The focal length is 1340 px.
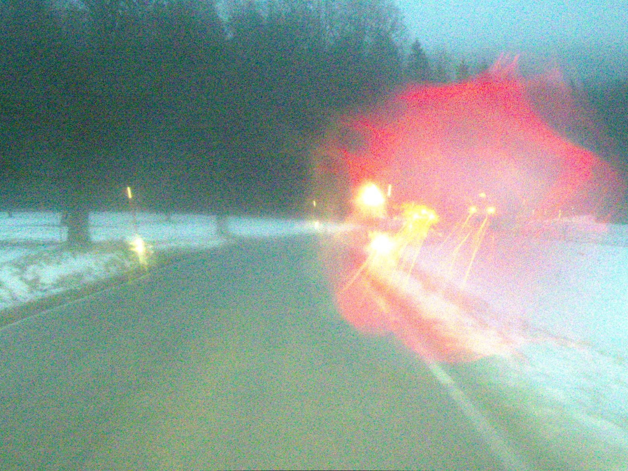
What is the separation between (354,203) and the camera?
56753 millimetres

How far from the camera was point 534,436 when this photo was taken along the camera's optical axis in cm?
942

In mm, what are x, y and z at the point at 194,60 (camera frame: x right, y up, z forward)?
(-3856, 5602, 43323)

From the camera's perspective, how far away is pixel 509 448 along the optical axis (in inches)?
341

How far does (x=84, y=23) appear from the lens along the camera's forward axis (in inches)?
1869

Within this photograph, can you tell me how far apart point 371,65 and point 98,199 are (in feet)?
51.4

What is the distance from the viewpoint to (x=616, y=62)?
6354 mm

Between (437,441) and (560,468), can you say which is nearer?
(560,468)

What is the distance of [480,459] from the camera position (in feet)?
27.7

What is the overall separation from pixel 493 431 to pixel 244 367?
3.90 metres

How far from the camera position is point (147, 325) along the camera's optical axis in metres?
17.1

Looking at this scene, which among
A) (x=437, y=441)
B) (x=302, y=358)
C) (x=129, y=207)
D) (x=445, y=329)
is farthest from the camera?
(x=129, y=207)

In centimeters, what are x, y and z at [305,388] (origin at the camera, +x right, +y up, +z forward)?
(-7, -127, 1126)

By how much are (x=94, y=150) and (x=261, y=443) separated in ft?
123

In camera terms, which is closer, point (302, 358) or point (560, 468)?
point (560, 468)

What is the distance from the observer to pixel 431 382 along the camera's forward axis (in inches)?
472

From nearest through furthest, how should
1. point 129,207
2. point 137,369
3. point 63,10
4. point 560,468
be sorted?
point 560,468 → point 137,369 → point 129,207 → point 63,10

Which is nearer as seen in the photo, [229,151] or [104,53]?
[104,53]

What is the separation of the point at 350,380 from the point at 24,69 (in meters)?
31.9

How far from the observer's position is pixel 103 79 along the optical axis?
41034 mm

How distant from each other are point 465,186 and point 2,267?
98.0 feet

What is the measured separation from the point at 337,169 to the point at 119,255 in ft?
66.1

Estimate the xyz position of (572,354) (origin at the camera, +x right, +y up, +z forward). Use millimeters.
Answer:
(3045, -1390, 15894)
